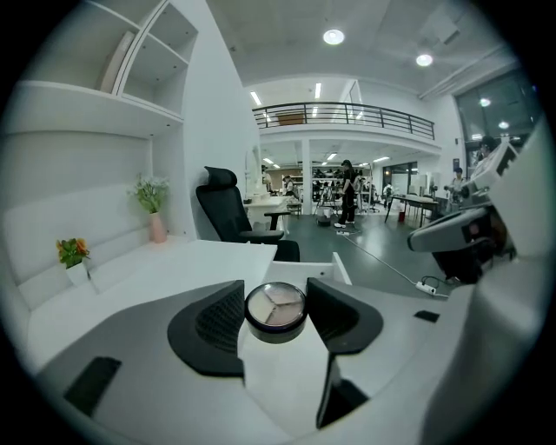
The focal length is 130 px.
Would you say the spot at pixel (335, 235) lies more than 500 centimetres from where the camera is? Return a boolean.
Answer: false
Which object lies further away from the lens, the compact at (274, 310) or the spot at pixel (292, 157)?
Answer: the spot at pixel (292, 157)
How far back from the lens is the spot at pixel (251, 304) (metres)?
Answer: 0.095 metres
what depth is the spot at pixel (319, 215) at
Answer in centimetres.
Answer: 300.2 centimetres
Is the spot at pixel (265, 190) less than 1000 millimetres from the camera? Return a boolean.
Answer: false
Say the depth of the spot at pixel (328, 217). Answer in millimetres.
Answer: 2946 millimetres
